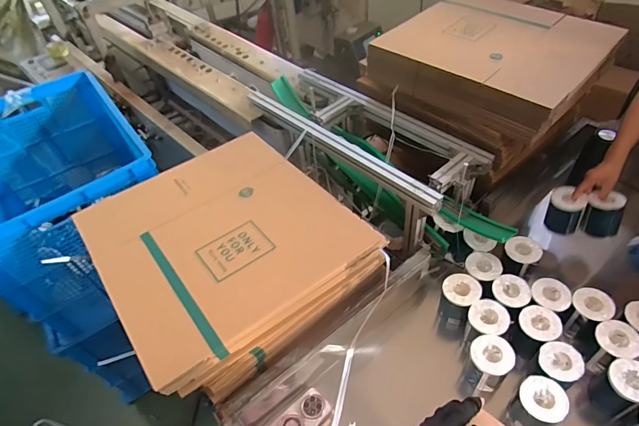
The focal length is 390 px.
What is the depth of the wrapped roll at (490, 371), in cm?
95.4
